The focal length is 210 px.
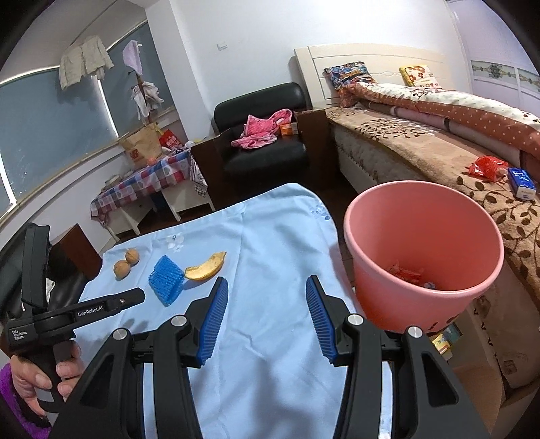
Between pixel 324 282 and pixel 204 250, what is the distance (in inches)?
8.49

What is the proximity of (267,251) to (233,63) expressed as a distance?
1943 millimetres

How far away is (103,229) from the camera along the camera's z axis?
163.5cm

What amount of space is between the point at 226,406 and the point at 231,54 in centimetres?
217.1

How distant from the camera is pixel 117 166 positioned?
1858 millimetres

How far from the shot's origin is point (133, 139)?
144.0cm

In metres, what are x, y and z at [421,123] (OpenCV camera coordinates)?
(0.624, -0.435, 0.595)

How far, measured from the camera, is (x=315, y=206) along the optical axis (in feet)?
1.162

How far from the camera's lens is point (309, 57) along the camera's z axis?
129.1cm

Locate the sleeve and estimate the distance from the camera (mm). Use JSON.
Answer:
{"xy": [167, 277], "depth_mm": 277}

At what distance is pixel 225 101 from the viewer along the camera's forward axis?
5.252 feet

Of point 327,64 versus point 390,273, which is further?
point 327,64

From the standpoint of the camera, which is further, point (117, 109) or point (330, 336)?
point (117, 109)

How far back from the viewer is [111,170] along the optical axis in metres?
1.768

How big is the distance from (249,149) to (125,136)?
1652 millimetres

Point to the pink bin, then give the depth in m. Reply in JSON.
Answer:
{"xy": [422, 257], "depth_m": 0.302}

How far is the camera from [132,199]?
1474mm

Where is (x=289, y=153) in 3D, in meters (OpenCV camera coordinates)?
(0.129, -0.470, 1.230)

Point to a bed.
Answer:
[439, 142]

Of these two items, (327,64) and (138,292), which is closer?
(138,292)
